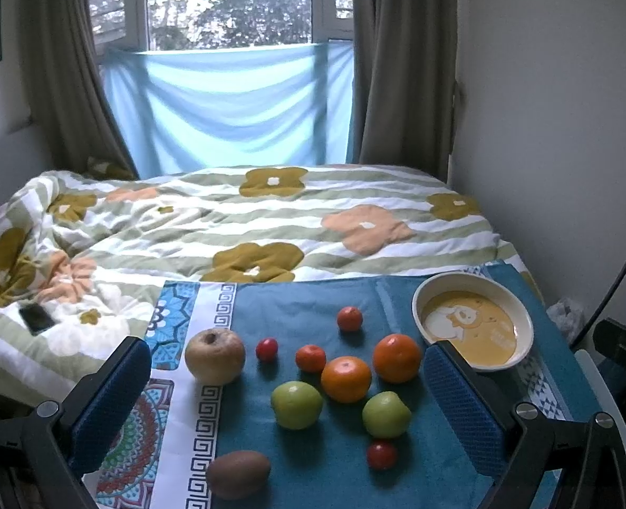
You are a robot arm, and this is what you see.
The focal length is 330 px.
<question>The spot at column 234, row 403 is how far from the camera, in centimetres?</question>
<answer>35cm</answer>
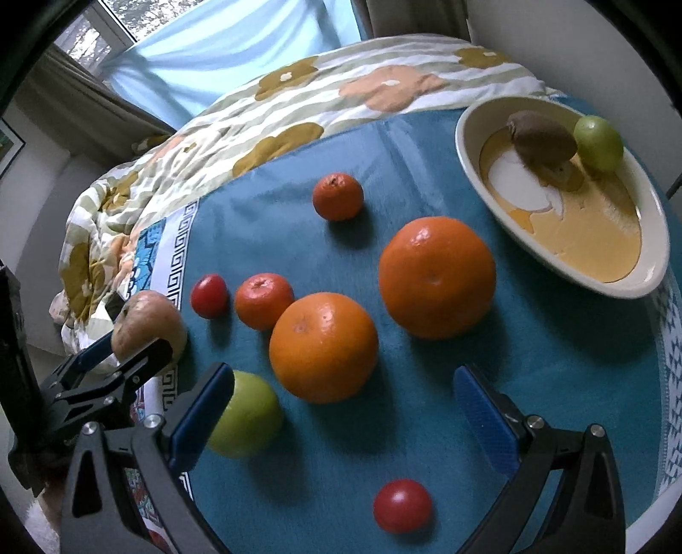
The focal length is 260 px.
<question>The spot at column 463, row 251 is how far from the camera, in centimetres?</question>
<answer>10cm</answer>
